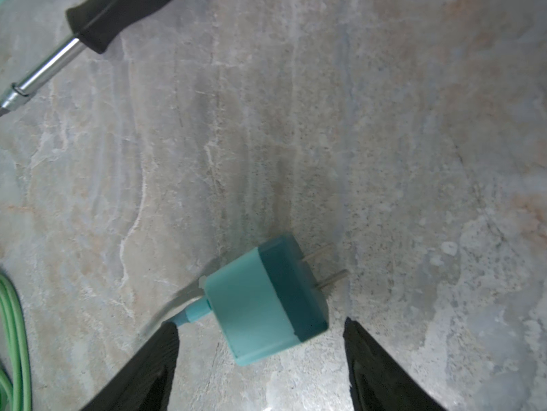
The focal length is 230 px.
sideways move to the teal plug near [264, 298]:
Right by 0.3 cm
the teal plug near [264, 298] along-axis offset from the jaw tips:
0.7 cm
